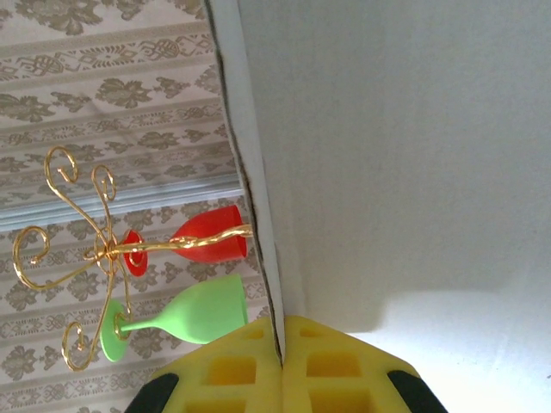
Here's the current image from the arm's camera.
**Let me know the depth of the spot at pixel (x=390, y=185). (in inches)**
4.5

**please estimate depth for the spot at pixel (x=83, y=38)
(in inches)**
14.0

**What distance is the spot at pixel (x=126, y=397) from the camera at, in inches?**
27.1

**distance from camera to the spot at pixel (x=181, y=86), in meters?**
0.458

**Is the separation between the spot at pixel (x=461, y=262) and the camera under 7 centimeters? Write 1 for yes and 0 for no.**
0

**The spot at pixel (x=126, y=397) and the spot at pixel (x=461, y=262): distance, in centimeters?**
77.3

